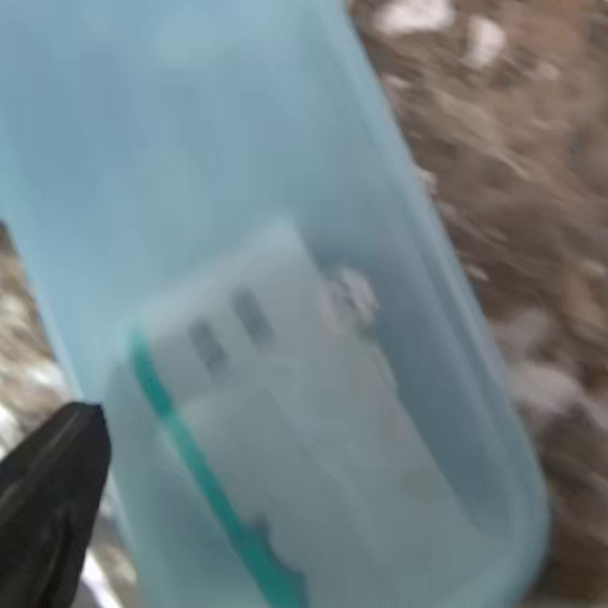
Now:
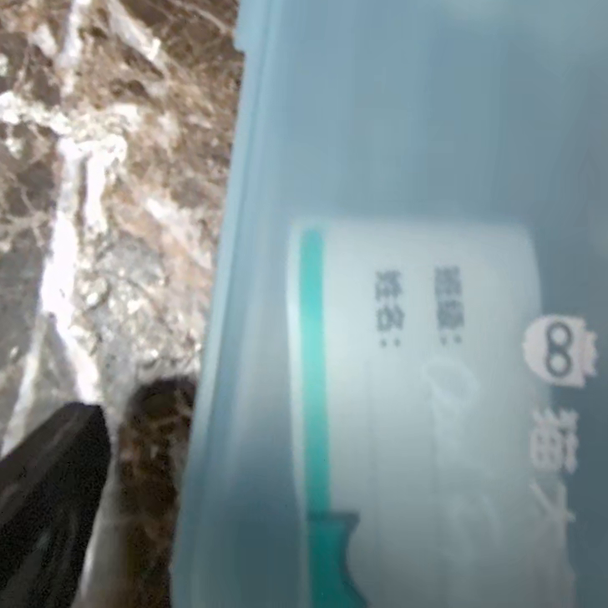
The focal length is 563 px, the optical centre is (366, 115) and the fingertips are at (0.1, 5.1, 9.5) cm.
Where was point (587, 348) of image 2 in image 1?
[364, 290]
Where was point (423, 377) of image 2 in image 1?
[259, 385]
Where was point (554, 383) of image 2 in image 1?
[356, 329]
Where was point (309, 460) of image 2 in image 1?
[211, 500]
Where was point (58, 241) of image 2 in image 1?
out of view
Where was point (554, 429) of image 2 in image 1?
[372, 361]
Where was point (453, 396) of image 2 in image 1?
[288, 384]
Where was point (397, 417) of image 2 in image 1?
[255, 425]
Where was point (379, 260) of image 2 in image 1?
[187, 319]
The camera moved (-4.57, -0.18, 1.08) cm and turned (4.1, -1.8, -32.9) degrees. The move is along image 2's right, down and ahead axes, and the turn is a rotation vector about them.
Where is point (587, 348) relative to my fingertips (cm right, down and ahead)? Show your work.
Match in image 1: (364, 290)
Lens distortion: small
Without the rotation = (364, 290) rotated by (-4.1, 1.8, 32.9) degrees = (273, 307)
Disparity in x = 273 - 587 = -314 px
Pixels from centre = 273 - 366 = -93 px
Depth = (focal length * move right - pixels from centre * move ahead) / disparity = (563 * (-4.57) - (-93) * 1.08) / (-314) = (-2572.91 - (-100.44)) / (-314) = -2472.47 / (-314) = 7.9 cm
Right of the camera ~ 3.1 cm
Down from the camera ~ 3.0 cm
Offset = (right, down, depth) - fingertips = (3.1, 3.0, 7.9) - (0.1, 5.1, 9.5) = (3.0, -2.1, -1.6) cm
Between the fingers? no
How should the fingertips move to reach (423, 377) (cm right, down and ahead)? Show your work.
Match in image 1: (259, 385)
Lens distortion: small
Without the rotation = (259, 385) rotated by (-4.1, 1.8, 32.9) degrees = (130, 331)
Disparity in x = 130 - 423 = -293 px
Pixels from centre = 130 - 366 = -236 px
Depth = (focal length * move right - pixels from centre * move ahead) / disparity = (563 * (-4.57) - (-236) * 1.08) / (-293) = (-2572.91 - (-254.88)) / (-293) = -2318.03 / (-293) = 7.9 cm
Right of the camera ~ 0.8 cm
Down from the camera ~ 3.5 cm
Offset = (right, down, depth) - fingertips = (0.8, 3.5, 7.9) - (0.1, 5.1, 9.5) = (0.7, -1.6, -1.6) cm
Between the fingers? no
